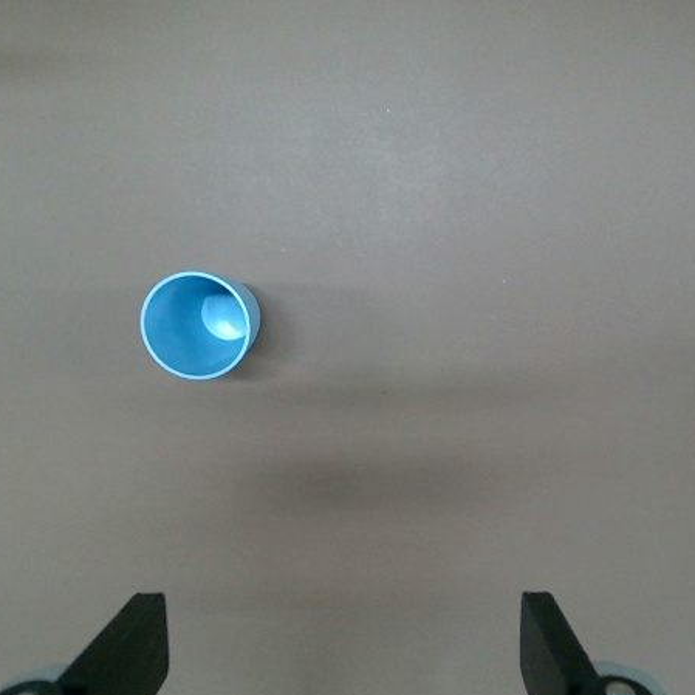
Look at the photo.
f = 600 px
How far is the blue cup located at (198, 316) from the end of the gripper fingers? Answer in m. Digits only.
0.401
